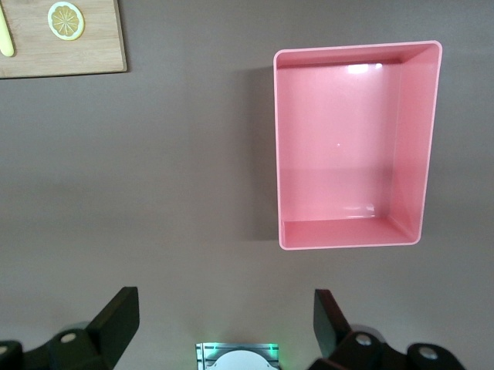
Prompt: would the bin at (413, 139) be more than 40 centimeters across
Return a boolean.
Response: False

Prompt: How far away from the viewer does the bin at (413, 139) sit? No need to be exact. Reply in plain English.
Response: The bin at (413, 139) sits about 50 centimeters away.

